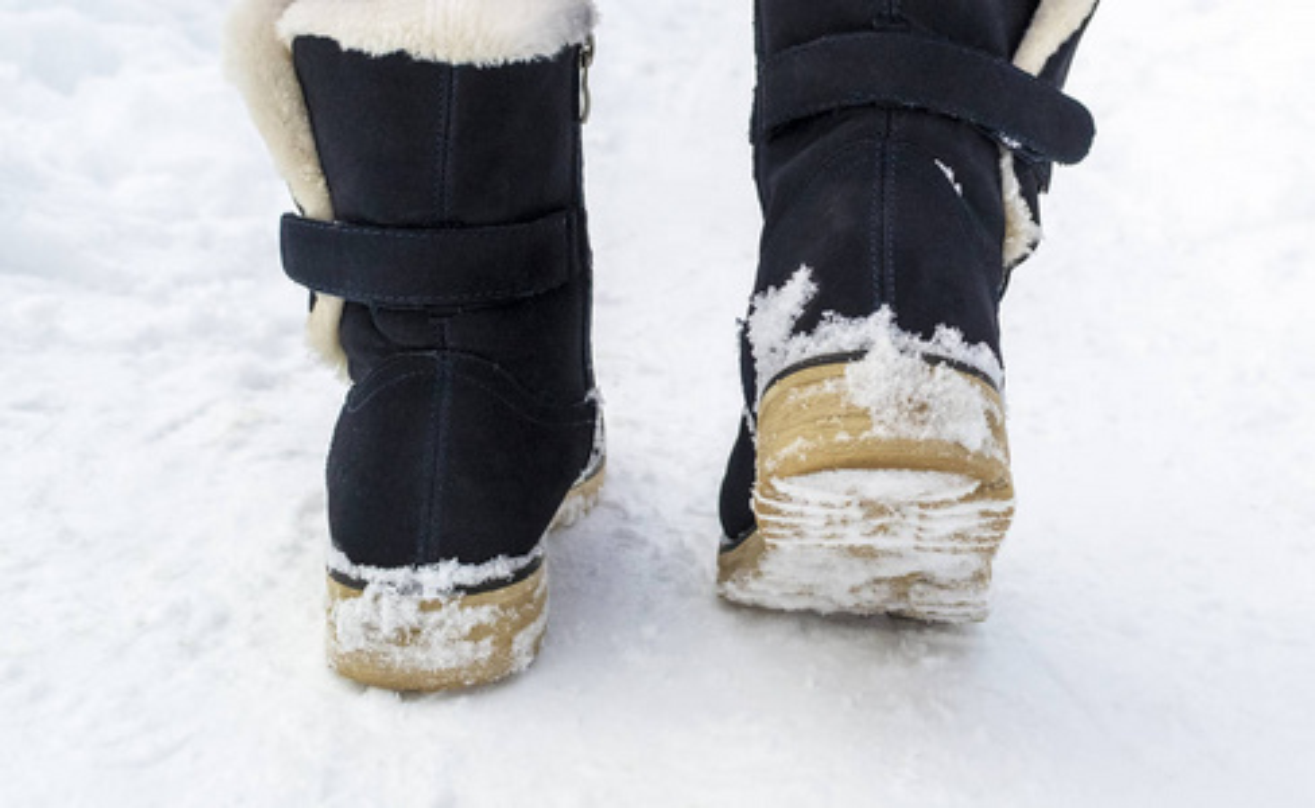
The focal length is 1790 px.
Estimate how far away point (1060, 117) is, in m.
0.666
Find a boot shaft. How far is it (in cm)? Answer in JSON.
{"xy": [443, 136], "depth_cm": 64.9}
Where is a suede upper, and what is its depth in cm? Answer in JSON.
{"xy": [451, 297], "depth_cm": 66.2}
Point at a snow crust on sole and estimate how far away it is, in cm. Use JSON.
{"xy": [869, 505], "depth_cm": 59.9}
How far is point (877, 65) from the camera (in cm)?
64.3
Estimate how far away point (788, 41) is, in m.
0.677
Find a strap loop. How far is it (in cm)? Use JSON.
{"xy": [925, 90], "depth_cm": 64.1}
